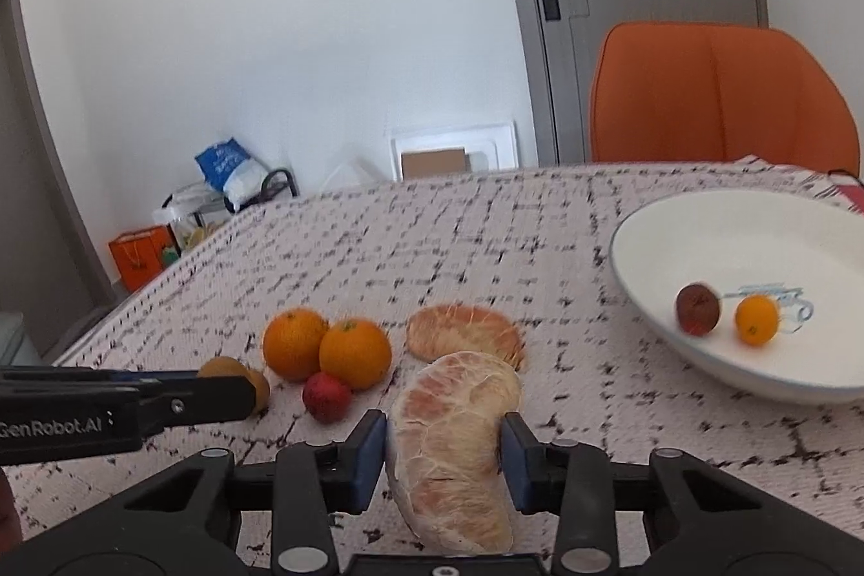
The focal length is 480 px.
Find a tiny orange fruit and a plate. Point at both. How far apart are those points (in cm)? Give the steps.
Tiny orange fruit: at (354, 349), depth ~ 23.9 cm
Plate: at (835, 335), depth ~ 19.9 cm
Difference in the image plane ~ 25.8 cm
Depth difference = 23.9 - 19.9 = 4.0 cm
Distance = sqrt(difference in the image plane**2 + depth difference**2) = sqrt(25.8**2 + 4.0**2) = 26.1 cm
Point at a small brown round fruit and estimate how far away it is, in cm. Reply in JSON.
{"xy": [699, 308], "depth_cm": 21.8}
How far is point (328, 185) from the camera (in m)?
1.692
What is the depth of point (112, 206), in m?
2.221
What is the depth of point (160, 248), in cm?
210.0
